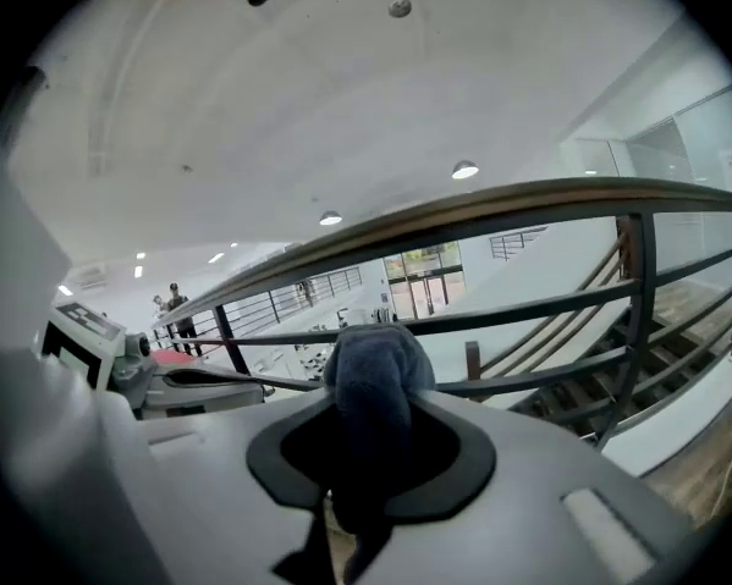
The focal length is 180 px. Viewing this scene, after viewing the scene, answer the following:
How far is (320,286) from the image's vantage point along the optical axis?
637.2 centimetres

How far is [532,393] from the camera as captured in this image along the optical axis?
56.49 inches

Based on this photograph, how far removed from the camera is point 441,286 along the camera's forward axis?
25.074ft

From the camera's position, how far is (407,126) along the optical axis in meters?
2.83

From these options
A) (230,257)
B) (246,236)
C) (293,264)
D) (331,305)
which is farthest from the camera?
(230,257)

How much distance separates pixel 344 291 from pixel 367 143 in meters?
5.08

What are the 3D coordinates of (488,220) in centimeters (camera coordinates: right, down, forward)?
(22.6, -13.6, 29.0)

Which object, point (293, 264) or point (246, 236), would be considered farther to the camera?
point (246, 236)

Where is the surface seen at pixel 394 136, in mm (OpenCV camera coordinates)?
(530, -3195, 3082)

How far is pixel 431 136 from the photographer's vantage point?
3108 mm

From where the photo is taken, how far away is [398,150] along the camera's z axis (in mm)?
3567

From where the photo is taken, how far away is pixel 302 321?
458.2 cm

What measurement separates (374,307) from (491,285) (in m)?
7.26

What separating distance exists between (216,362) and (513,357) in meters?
4.31

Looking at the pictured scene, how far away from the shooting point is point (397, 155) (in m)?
3.74

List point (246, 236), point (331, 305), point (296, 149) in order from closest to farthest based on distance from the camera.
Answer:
point (296, 149), point (246, 236), point (331, 305)

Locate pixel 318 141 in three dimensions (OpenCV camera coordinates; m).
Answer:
(-0.929, -2.853, 2.882)

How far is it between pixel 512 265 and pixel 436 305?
6.78 m

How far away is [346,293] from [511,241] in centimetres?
580.4

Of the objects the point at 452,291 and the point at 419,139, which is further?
the point at 452,291

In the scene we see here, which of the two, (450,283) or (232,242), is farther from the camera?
(450,283)

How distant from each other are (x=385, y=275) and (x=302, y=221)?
4.35 meters

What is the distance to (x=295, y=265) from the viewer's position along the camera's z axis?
465 millimetres
